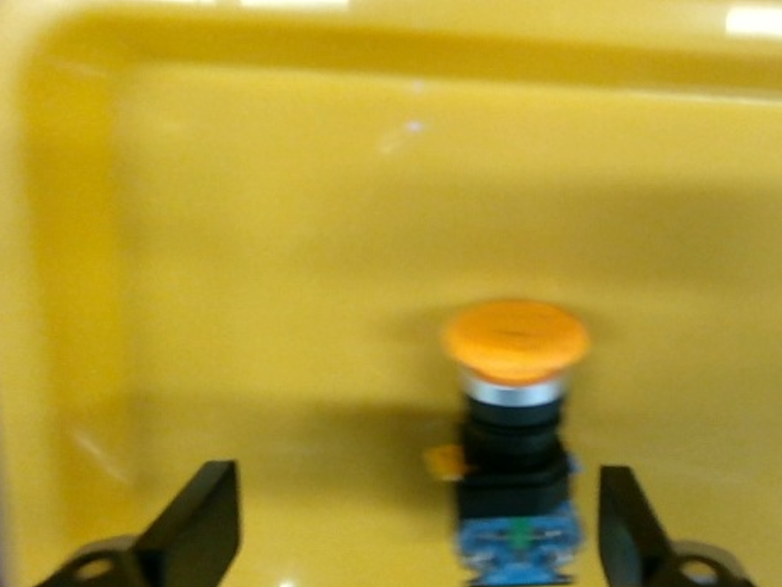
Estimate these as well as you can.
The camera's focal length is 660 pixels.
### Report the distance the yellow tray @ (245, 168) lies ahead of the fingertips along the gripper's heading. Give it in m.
Measured along the approach axis, the fingertips are short of the yellow tray @ (245, 168) by 0.03 metres.

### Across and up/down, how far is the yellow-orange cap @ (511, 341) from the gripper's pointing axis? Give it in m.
Aligning the claw with the yellow-orange cap @ (511, 341) in the tool frame takes 0.02 metres to the right and 0.03 metres up.

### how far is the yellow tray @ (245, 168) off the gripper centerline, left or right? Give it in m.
The sideways correction needed to align the end effector with the yellow tray @ (245, 168) is 0.05 metres to the left.

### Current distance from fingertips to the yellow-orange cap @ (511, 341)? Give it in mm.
The yellow-orange cap @ (511, 341) lies roughly 43 millimetres from the fingertips.

